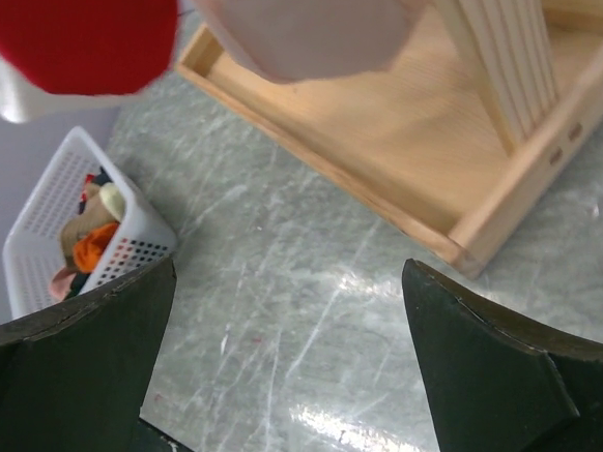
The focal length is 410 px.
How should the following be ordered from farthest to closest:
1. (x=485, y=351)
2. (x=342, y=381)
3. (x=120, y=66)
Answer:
(x=342, y=381), (x=120, y=66), (x=485, y=351)

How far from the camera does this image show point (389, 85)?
43.6 cm

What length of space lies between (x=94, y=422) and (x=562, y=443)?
0.095 metres

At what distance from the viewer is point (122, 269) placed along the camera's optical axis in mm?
510

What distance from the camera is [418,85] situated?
412mm

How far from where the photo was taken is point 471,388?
0.090 meters

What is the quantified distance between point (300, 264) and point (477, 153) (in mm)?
204

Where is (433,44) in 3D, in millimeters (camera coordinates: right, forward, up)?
(137, 416, 188)

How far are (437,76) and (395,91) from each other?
46 mm

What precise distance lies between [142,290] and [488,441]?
0.097m

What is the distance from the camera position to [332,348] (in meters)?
0.383

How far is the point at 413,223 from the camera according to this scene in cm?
31.3

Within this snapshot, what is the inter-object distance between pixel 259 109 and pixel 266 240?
19.6cm

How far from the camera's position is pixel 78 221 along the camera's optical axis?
1.908 ft

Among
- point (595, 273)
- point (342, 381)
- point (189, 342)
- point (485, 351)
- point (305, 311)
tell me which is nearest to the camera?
point (485, 351)

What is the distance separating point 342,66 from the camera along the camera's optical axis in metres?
0.310

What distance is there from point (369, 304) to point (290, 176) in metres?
0.190

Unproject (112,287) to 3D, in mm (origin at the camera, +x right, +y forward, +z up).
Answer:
(-52, 111, -17)

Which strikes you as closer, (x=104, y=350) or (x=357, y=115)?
(x=104, y=350)

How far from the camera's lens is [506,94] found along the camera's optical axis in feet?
0.791

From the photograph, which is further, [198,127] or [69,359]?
[198,127]

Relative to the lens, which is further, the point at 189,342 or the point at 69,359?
the point at 189,342

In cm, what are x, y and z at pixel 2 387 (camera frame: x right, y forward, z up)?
(-4.9, 6.7, -2.7)
